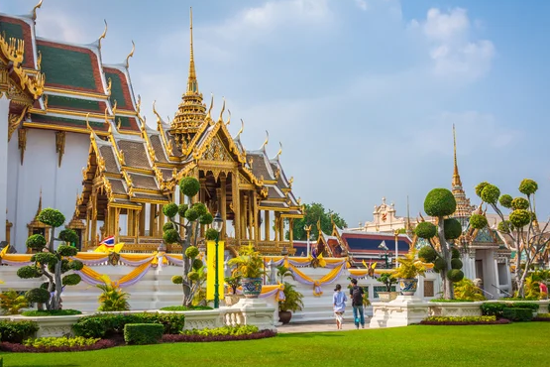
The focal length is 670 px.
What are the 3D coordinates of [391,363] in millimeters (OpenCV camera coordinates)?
(1579, 2429, 9031)

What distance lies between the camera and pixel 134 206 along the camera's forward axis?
19448 mm

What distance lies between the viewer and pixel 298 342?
38.7 ft

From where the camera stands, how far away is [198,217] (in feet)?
45.9

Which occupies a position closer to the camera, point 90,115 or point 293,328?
point 293,328

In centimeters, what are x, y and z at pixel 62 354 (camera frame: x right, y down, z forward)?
(-319, 257, 1008)

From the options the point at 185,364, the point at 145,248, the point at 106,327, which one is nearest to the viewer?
the point at 185,364

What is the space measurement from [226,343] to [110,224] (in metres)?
9.68

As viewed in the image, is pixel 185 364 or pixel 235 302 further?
pixel 235 302

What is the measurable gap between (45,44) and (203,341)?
25456 millimetres

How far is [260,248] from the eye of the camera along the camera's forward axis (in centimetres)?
2163

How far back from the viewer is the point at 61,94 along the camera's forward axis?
30.7 meters

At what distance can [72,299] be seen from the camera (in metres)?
16.8

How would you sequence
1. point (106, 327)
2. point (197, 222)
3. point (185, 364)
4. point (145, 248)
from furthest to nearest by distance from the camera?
point (145, 248) → point (197, 222) → point (106, 327) → point (185, 364)

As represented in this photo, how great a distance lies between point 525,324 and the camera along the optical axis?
15.8 m

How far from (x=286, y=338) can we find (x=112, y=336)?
3.22 metres

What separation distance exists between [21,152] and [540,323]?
22101 millimetres

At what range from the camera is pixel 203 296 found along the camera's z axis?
16.6 meters

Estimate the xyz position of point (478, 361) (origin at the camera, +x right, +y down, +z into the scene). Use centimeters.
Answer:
(282, 247, 928)

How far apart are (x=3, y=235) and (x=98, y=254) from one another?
667cm

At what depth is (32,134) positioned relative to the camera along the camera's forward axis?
29.5 m

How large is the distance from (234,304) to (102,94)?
1918 centimetres

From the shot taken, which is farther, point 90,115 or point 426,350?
point 90,115
